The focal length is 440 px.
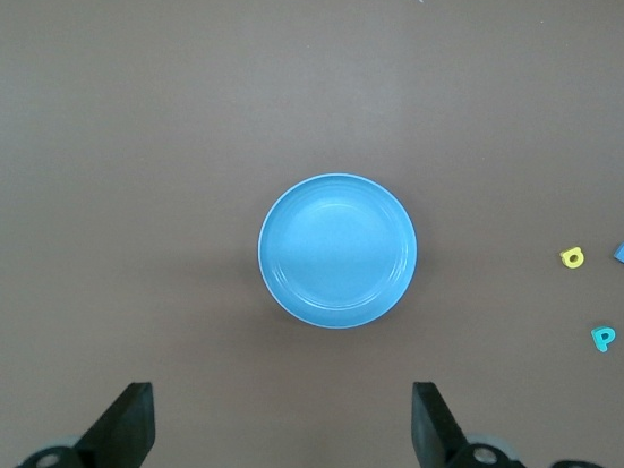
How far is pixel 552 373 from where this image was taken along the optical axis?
0.59 metres

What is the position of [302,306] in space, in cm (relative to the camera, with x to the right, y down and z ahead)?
(-1.2, 9.3, 56.7)

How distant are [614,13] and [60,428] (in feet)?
2.98

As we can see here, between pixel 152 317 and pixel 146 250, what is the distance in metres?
0.09

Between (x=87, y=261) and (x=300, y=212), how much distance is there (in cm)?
29.3

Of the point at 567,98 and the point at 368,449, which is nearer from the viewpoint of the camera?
the point at 567,98

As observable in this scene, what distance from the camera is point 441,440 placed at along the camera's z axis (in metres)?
0.12

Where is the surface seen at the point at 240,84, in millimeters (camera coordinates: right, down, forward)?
(-89, -187, 544)

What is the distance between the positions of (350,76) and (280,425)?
475 millimetres

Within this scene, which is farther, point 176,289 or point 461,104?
point 176,289

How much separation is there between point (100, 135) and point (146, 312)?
0.24 m

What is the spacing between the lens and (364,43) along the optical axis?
53.4cm

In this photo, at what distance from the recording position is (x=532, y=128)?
1.788ft

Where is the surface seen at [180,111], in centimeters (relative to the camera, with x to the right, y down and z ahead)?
(-16.6, -15.5, 55.0)

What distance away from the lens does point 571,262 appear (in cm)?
56.6

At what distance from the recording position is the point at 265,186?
563mm

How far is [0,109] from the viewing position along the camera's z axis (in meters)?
0.55

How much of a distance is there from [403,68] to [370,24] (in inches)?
2.63

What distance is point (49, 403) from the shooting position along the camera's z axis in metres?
0.61

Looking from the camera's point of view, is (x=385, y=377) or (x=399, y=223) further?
(x=385, y=377)

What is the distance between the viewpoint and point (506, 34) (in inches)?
20.82
